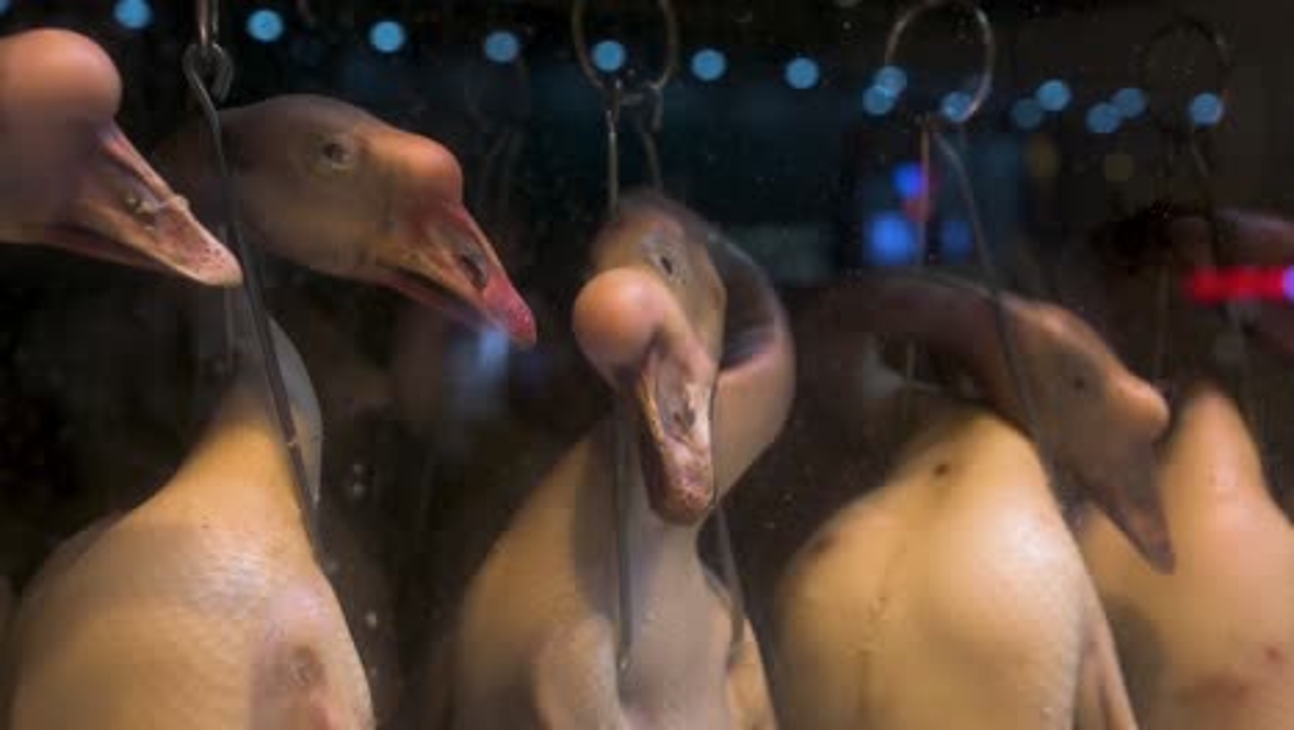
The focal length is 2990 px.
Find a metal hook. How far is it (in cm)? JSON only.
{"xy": [250, 275], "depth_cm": 118.4}
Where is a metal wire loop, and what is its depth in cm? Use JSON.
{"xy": [1184, 31], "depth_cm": 150.4}
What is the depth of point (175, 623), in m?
1.13
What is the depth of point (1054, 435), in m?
1.40
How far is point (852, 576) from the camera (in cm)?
136.7
